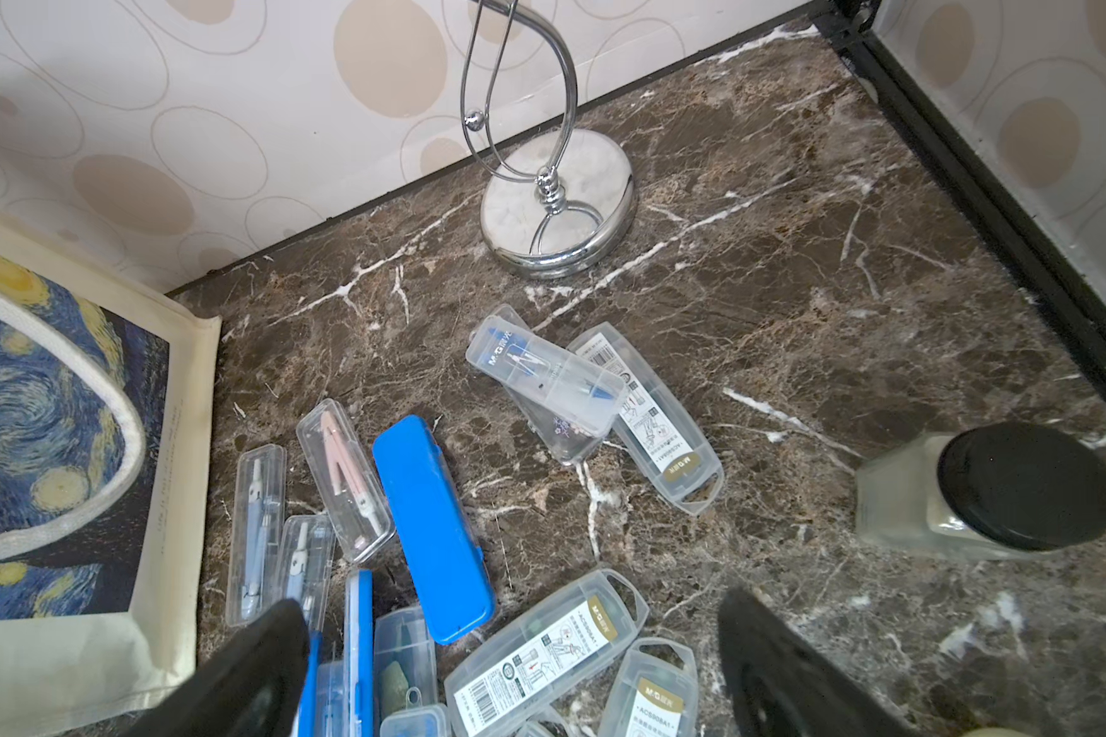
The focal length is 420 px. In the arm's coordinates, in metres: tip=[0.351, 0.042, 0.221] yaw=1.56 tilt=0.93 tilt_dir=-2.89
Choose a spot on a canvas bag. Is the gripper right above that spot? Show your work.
Canvas bag: at (52, 637)
Going straight down, the gripper lands at: (612, 595)
Error right in the picture ≈ -0.357 m
Error up in the picture ≈ -0.030 m
Picture right, in the arm's axes = (cos(yaw), sin(yaw)) = (cos(1.56), sin(1.56)) = (0.011, 1.000)
Picture up, in the arm's axes = (-sin(yaw), cos(yaw)) = (-1.000, 0.011)
Move = error right × picture right + error up × picture up = -0.357 × (0.011, 1.000) + (-0.030) × (-1.000, 0.011) = (0.026, -0.357) m
Goal = tip + move = (0.351, 0.042) + (0.026, -0.357) = (0.377, -0.315) m
Length of the move = √(0.026² + (-0.357)²) = 0.358 m
Lined up (within 0.02 m)? 0.358 ≥ 0.02, so no
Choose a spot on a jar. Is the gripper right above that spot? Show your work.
Jar: at (1002, 490)
Going straight down, the gripper lands at: (612, 595)
Error right in the picture ≈ 0.153 m
Error up in the picture ≈ 0.037 m
Picture right, in the arm's axes = (cos(yaw), sin(yaw)) = (cos(1.56), sin(1.56)) = (0.011, 1.000)
Picture up, in the arm's axes = (-sin(yaw), cos(yaw)) = (-1.000, 0.011)
Move = error right × picture right + error up × picture up = 0.153 × (0.011, 1.000) + 0.037 × (-1.000, 0.011) = (-0.035, 0.153) m
Goal = tip + move = (0.351, 0.042) + (-0.035, 0.153) = (0.316, 0.195) m
Length of the move = √((-0.035)² + 0.153²) = 0.157 m
Lined up (within 0.02 m)? 0.157 ≥ 0.02, so no
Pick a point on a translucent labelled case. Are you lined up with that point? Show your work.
Translucent labelled case: at (342, 469)
Going straight down, the gripper lands at: (612, 595)
Error right in the picture ≈ -0.222 m
Error up in the picture ≈ 0.086 m
Picture right, in the arm's axes = (cos(yaw), sin(yaw)) = (cos(1.56), sin(1.56)) = (0.011, 1.000)
Picture up, in the arm's axes = (-sin(yaw), cos(yaw)) = (-1.000, 0.011)
Move = error right × picture right + error up × picture up = -0.222 × (0.011, 1.000) + 0.086 × (-1.000, 0.011) = (-0.088, -0.221) m
Goal = tip + move = (0.351, 0.042) + (-0.088, -0.221) = (0.263, -0.179) m
Length of the move = √((-0.088)² + (-0.221)²) = 0.238 m
Lined up (within 0.02 m)? 0.238 ≥ 0.02, so no
